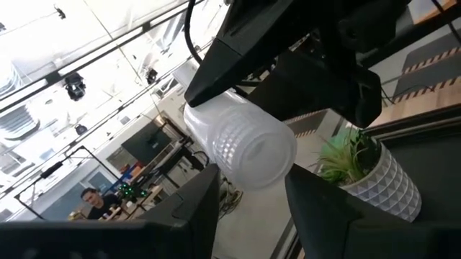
Q: Judging by the photo, is the white bottle more to the left or more to the right than the plant pot seen at (386,189)? Format: JSON
A: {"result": "left"}
Q: To reach where the plant pot seen at (386,189) sits, must the white bottle move closer to the camera or farther from the camera? Format: JSON
A: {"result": "farther"}
Q: Down or up in the picture: which way must the white bottle go to end up at the plant pot seen at (386,189)? Format: JSON
A: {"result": "down"}
